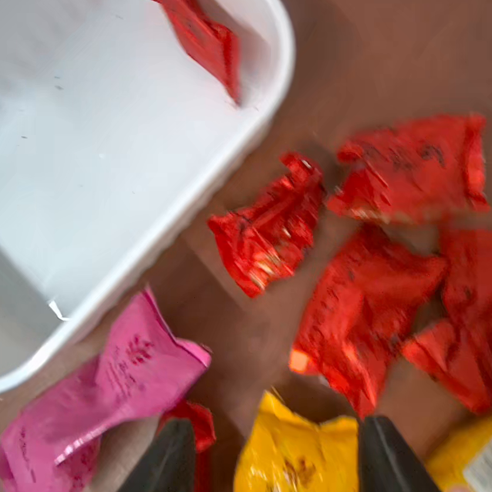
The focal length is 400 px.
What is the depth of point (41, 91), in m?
0.265
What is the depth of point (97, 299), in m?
0.184
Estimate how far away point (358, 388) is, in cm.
20.9
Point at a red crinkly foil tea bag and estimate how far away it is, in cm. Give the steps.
Location: (378, 281)
Opposite edges: (327, 381), (399, 244)
Apparent size = sqrt((399 - 327)^2 + (381 - 244)^2) = 155 px
Physical size: about 8.3 cm
Distance = focal length * physical size / apparent size = 400 * 8.3 / 155 = 21.4 cm
